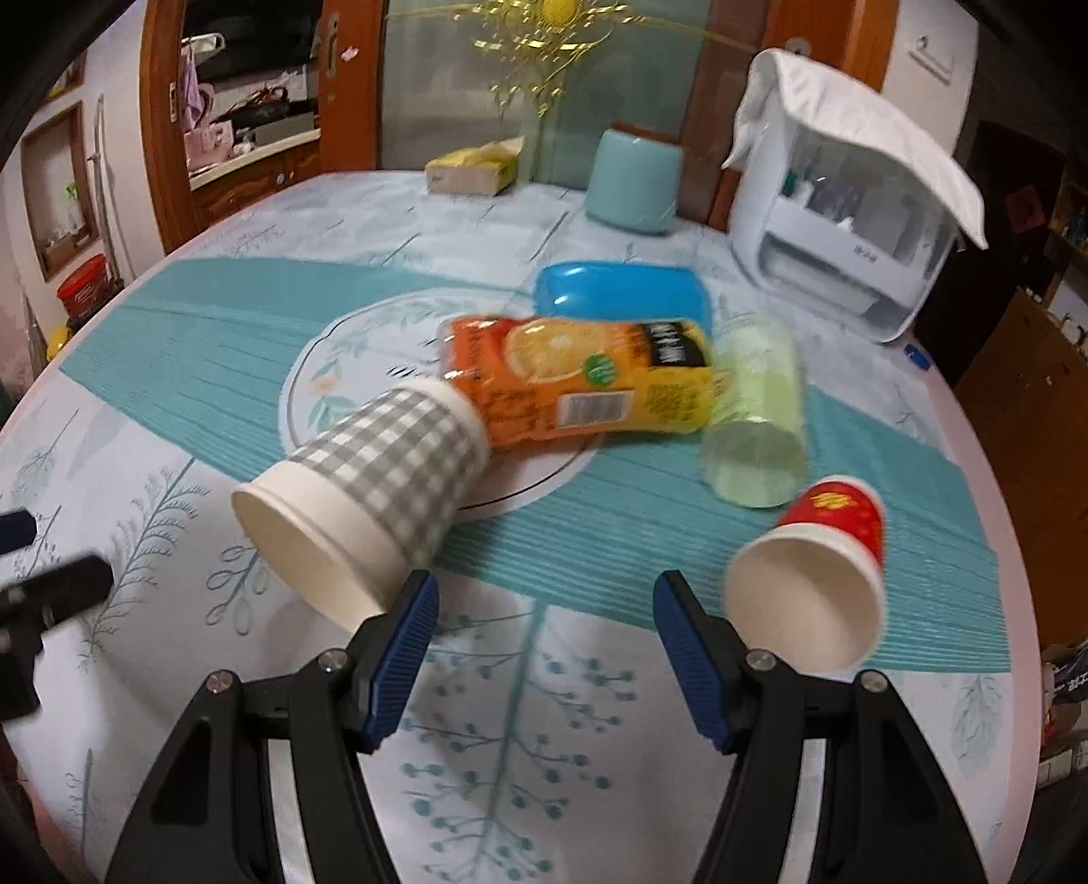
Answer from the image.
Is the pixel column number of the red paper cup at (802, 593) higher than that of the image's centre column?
yes
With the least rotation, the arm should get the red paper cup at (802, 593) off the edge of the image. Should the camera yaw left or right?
left
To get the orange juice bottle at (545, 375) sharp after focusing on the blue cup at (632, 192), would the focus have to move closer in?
yes
